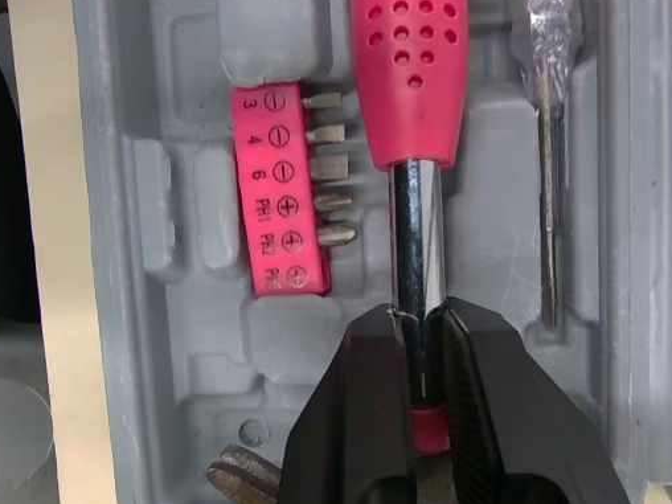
1. What's the depth to the surface at x=86, y=146?
A. 62 mm B. 120 mm
B.
2. How far away does the pink bit holder near x=267, y=188 sit from the point where this was shot?
A. 25 mm B. 54 mm C. 117 mm D. 12 mm
C.
3. What distance is the surface at x=384, y=298 from the camera at?
A. 406 mm B. 218 mm C. 63 mm D. 117 mm
D.
4. How much is the distance from the pink bit holder near x=267, y=188 to the surface at x=64, y=311?
A. 72 mm B. 234 mm C. 130 mm
A.
5. Out of the surface at x=84, y=431 and the surface at x=110, y=322, which one is the farther away?
A. the surface at x=84, y=431 B. the surface at x=110, y=322
A.
6. Give the range difference of the surface at x=64, y=311 relative to the surface at x=472, y=139.
A. 56 mm B. 34 mm C. 93 mm
B.
